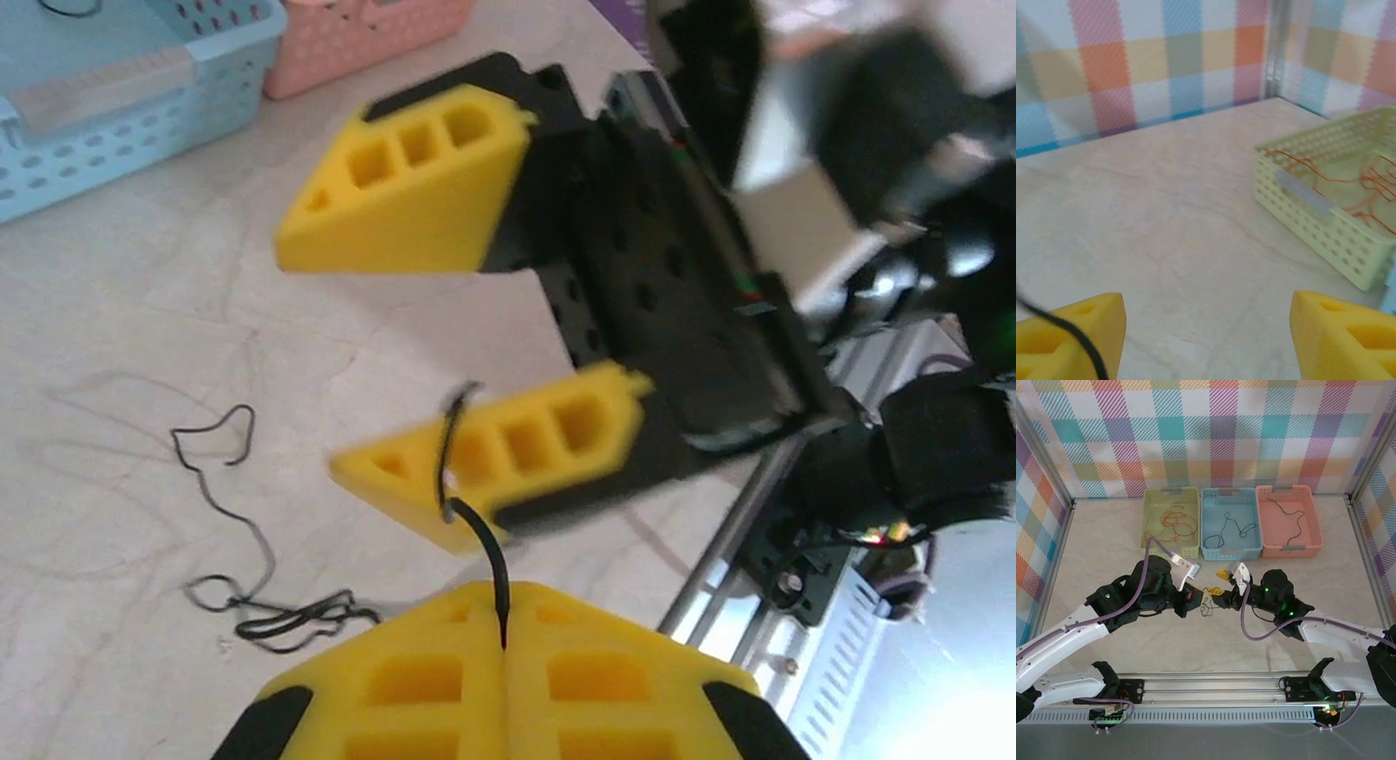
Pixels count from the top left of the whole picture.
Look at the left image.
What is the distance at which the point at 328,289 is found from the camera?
1.203 feet

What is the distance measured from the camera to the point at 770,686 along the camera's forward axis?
0.379m

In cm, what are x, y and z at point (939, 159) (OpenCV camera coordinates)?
(6.0, -3.0, 8.4)

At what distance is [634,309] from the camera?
0.494 ft

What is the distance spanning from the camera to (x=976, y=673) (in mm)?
456

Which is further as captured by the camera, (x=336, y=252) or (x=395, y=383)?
(x=395, y=383)

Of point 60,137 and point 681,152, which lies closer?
point 681,152

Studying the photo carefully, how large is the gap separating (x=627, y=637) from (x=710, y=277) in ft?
0.251

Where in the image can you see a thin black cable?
(495, 557)

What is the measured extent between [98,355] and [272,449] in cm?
9.4

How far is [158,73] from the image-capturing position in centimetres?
28.2

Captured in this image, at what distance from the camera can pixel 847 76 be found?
0.080 m

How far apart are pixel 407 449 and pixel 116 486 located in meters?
0.229

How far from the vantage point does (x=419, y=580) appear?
321mm

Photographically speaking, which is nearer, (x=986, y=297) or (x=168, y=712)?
(x=986, y=297)

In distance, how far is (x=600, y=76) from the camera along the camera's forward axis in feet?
1.845

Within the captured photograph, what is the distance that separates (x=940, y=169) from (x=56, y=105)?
31.2cm

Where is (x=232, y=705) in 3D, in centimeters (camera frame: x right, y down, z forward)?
(-11.6, 14.1, 26.8)
